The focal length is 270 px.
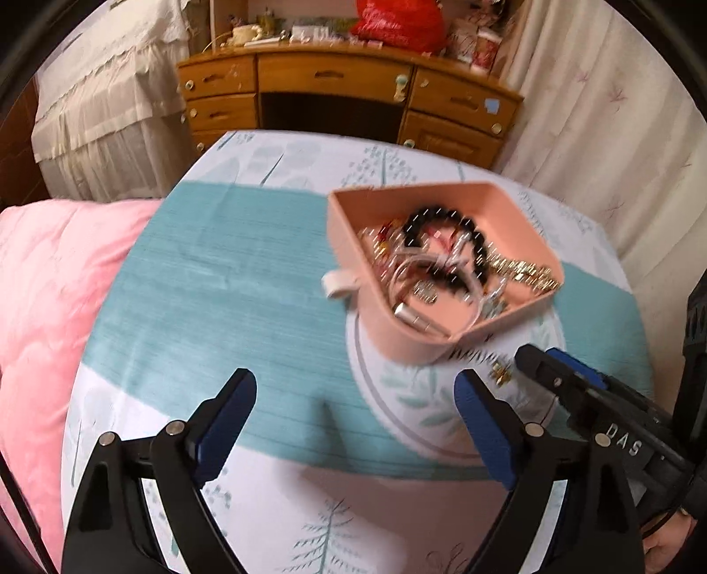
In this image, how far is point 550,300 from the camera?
0.730ft

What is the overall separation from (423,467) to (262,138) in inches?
15.92

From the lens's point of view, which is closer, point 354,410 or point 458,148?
point 354,410

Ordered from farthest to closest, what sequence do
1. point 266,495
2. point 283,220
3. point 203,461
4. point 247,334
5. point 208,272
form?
point 283,220
point 208,272
point 247,334
point 266,495
point 203,461

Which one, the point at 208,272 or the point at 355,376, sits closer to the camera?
the point at 355,376

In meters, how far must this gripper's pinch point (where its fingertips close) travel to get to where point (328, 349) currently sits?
0.052

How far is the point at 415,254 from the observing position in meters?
0.182

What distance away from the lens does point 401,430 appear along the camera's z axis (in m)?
0.158

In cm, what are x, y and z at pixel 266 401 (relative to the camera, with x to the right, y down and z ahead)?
(-5.4, 6.5, 15.9)

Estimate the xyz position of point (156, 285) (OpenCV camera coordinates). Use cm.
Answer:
(-16.8, -1.2, 19.0)

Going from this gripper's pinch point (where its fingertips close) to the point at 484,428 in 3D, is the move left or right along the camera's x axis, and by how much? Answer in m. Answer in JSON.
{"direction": "right", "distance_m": 0.047}

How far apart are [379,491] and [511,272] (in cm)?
20.3

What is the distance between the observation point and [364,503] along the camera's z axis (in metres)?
0.132

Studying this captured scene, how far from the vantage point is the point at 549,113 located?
1.429ft

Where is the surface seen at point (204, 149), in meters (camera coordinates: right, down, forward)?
(-0.615, -0.627, 0.888)

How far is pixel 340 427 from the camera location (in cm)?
15.6

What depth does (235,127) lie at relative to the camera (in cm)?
80.2

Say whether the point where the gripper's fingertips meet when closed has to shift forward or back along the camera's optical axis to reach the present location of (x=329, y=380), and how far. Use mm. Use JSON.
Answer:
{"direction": "forward", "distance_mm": 40}

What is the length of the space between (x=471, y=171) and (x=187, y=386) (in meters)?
0.397

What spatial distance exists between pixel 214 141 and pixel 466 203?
1053 millimetres

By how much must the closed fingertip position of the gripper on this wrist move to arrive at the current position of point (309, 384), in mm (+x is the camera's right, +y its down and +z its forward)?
(-27, 20, 37)

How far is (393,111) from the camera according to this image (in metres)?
0.724

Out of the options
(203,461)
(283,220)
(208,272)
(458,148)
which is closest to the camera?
(203,461)

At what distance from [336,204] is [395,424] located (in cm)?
15.0

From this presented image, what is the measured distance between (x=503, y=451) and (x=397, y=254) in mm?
145

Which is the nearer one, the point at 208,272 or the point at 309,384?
the point at 309,384

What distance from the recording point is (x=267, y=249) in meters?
0.217
